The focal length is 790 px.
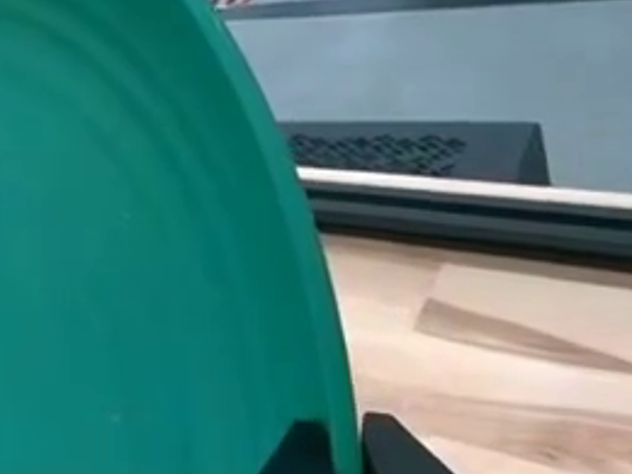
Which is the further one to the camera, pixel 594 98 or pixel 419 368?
pixel 594 98

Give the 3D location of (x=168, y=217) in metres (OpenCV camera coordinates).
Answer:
(-0.025, -0.003, 0.132)

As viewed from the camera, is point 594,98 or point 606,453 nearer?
point 606,453

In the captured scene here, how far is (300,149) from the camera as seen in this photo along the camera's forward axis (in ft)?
2.990

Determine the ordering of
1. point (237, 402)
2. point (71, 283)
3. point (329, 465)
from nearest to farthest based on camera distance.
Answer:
point (329, 465) < point (237, 402) < point (71, 283)

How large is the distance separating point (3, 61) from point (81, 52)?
0.021 meters

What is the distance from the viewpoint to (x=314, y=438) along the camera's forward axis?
0.318 ft

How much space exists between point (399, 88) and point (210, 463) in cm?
176.5

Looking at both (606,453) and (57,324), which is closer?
(57,324)

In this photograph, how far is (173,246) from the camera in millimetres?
133

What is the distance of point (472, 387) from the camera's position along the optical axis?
34.1 cm

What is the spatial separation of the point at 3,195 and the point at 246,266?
60 millimetres

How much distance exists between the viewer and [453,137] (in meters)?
0.844

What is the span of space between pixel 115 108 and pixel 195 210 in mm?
25

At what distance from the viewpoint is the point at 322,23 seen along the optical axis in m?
2.140

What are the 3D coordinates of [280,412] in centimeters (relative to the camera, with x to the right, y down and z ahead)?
(-0.5, 2.6, 11.7)

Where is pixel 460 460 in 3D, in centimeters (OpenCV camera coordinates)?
(5.8, 9.1, 32.0)

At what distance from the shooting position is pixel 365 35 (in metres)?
2.032

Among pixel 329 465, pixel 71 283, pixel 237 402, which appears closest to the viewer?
pixel 329 465

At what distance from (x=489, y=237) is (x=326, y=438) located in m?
0.292

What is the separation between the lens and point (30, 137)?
14.9 centimetres

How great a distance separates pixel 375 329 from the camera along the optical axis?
1.238ft

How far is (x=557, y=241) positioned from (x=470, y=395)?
0.259ft
